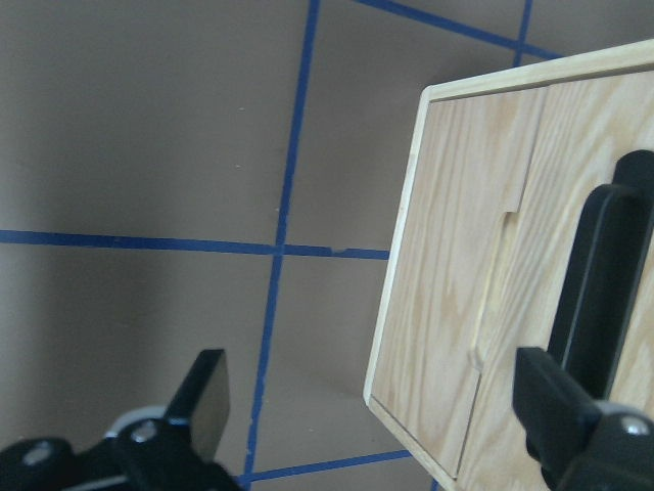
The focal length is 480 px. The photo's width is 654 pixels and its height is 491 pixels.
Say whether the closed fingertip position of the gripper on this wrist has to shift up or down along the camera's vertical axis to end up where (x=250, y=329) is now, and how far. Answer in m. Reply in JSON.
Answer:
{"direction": "down", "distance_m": 0.044}

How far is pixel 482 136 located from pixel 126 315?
336 mm

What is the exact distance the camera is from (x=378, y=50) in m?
0.454

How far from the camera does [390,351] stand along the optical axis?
0.483 meters

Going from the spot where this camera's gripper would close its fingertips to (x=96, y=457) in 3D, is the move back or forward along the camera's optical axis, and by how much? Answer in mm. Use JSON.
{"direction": "back", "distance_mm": 59}

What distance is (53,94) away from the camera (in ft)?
1.180

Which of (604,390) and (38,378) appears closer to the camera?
(604,390)

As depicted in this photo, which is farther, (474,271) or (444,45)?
(444,45)

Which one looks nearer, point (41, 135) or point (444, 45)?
point (41, 135)

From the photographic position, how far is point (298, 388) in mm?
493

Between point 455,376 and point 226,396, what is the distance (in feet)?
0.943

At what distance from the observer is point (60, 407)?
405 millimetres

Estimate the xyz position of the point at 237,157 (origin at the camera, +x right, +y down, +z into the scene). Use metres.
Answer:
(-0.086, -0.077, 0.422)

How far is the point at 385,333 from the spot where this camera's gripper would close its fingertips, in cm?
34.5

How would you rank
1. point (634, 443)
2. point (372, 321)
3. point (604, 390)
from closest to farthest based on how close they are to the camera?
point (634, 443) → point (604, 390) → point (372, 321)

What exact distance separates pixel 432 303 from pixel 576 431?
321mm

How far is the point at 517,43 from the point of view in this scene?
1.696 ft

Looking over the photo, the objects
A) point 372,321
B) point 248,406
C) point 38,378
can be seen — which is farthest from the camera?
point 372,321

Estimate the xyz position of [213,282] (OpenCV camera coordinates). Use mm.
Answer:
(-112, 35, 436)

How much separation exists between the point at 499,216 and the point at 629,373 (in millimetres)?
141

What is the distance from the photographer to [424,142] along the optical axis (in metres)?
0.466

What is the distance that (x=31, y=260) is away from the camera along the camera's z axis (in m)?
0.375

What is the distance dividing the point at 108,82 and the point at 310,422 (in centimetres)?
37.5

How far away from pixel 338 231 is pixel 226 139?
0.139 meters

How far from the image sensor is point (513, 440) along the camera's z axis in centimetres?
33.0

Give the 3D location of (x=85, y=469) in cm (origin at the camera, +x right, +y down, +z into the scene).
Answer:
(-5.1, 4.6, 9.7)

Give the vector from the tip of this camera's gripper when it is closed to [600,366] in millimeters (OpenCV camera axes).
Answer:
(137, 30, 108)
